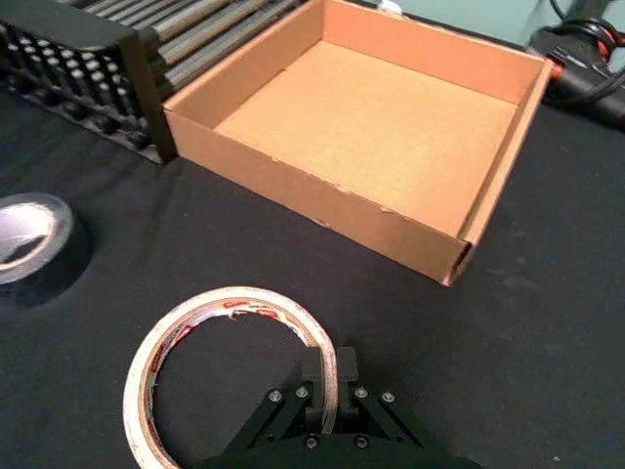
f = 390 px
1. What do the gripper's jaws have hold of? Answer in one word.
Tape
2. Quick one: depth of the surface at column 485, row 298? (in millimeters) Roughly is fine.
207 millimetres
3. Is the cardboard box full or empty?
Empty and open
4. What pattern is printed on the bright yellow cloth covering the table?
The cloth covering the table is plain black, not bright yellow.
5. Is the surface at column 346, row 53 nearer to the camera than the surface at column 95, row 356, or the other way round?
The surface at column 95, row 356
6. I'm trying to figure out if the surface at column 286, row 128 or the white tape at column 228, row 363 is closer to the camera. Which?
The white tape at column 228, row 363
7. How far does the camera sit from the surface at column 486, row 386? (in millimeters) Roughly is fine.
179 millimetres
